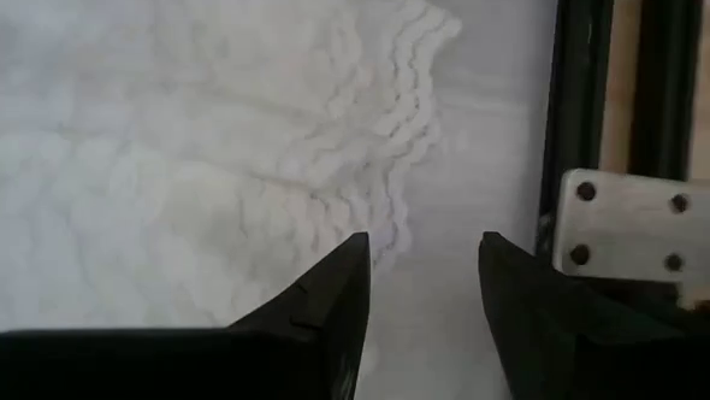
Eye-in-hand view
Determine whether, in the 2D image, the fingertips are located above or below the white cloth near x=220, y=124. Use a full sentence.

In the 2D image, the fingertips are below the white cloth near x=220, y=124.

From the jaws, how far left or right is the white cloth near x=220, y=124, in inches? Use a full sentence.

The arm's lateral step to align the jaws with the white cloth near x=220, y=124 is 3 inches to the left.

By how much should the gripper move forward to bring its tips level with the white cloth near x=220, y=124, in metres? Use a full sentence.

Along the gripper's pointing direction, the white cloth near x=220, y=124 lies ahead of the fingertips by 0.07 metres.

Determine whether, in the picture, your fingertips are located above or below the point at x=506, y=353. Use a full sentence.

In the picture, the fingertips are above the point at x=506, y=353.

